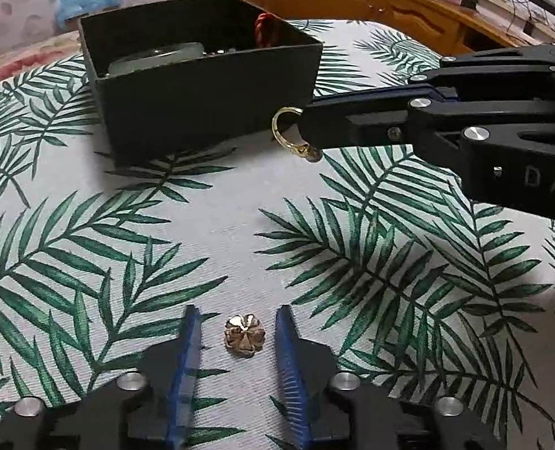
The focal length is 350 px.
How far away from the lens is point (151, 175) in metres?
0.174

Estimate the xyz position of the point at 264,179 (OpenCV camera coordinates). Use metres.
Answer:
(-0.007, -0.024, 0.183)

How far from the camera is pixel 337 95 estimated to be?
129mm

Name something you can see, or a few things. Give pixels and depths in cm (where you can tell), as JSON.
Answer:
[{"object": "palm-leaf tablecloth", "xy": [71, 269], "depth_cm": 13.2}, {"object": "ring", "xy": [288, 131]}, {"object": "box", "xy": [206, 100], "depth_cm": 17.0}]

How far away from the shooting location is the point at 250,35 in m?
0.237

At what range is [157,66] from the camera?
0.140 m

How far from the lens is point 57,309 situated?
0.119m

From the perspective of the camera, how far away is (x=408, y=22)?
45.78 inches

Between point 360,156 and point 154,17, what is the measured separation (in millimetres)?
187

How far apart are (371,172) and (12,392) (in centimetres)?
21.4

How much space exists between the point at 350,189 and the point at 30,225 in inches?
6.75

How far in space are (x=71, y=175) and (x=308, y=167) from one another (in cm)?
13.4

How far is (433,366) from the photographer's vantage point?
12.8 centimetres

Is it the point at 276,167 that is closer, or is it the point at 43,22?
the point at 276,167

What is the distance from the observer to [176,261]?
14.4 centimetres

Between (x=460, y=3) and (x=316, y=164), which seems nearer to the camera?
(x=316, y=164)

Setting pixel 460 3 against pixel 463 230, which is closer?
pixel 463 230

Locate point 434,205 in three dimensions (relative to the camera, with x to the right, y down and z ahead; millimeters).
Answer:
(94, -12, 192)
